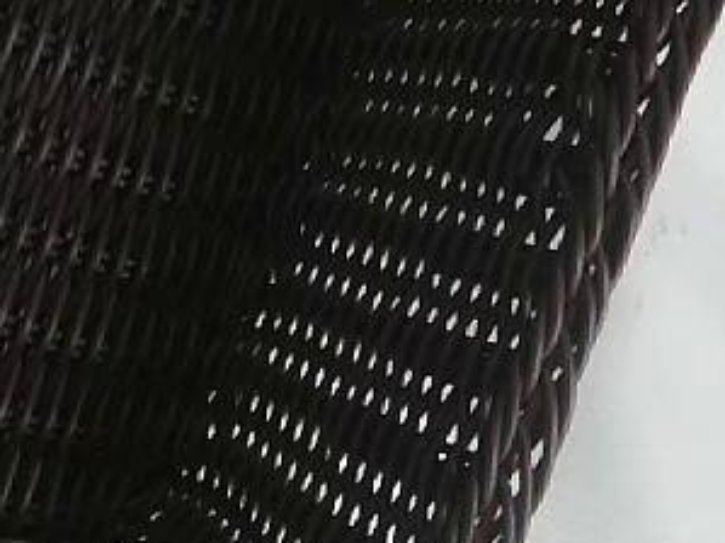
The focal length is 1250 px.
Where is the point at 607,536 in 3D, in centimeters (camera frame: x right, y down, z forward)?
(7.8, 8.4, 39.1)

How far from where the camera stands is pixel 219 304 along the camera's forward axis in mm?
314

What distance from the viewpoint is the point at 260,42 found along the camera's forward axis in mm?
310

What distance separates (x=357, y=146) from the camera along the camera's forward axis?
0.308 m

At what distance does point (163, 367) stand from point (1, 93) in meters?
0.074

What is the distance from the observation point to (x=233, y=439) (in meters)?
0.306

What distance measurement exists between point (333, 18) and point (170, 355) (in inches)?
3.66

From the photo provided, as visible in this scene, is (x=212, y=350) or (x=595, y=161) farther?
(x=212, y=350)

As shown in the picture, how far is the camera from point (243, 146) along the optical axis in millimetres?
312

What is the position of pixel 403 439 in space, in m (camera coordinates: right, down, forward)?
(0.008, 0.035, 0.254)

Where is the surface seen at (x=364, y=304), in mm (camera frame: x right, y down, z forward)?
(1, 7, 283)

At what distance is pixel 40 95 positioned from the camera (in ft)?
0.951

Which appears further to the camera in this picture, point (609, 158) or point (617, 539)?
point (617, 539)

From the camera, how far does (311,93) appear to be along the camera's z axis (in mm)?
318

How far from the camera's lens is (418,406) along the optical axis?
0.255 metres

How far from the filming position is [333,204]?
0.308 m

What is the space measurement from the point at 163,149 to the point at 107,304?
0.039 meters

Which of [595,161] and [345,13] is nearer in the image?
[595,161]

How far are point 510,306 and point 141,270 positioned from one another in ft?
0.336

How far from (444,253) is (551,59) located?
0.045 meters

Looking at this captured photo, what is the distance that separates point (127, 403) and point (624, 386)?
16.0 centimetres
